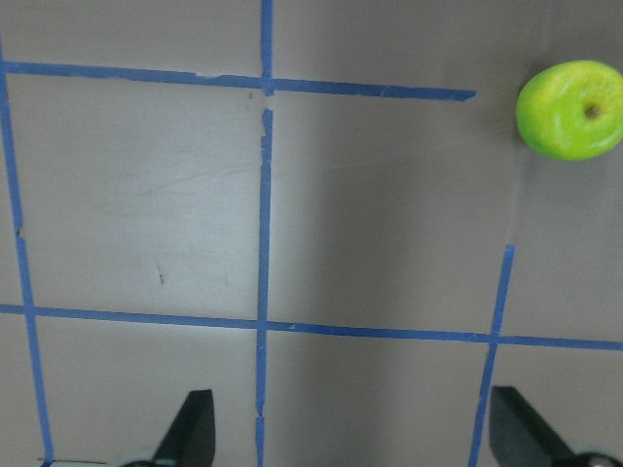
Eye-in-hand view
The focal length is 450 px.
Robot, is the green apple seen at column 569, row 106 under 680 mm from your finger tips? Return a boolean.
True

